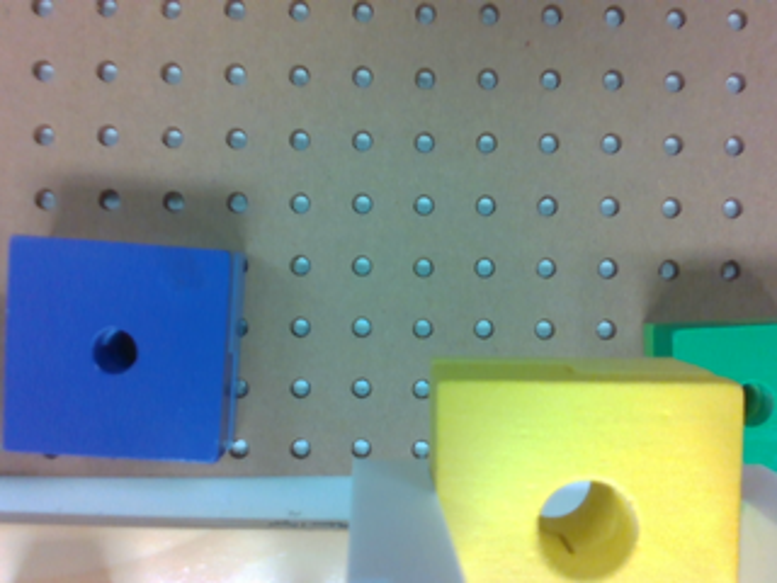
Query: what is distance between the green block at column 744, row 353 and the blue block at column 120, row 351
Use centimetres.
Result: It's about 23.8 centimeters.
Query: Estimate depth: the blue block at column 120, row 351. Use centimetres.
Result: 29.2 centimeters, roughly.
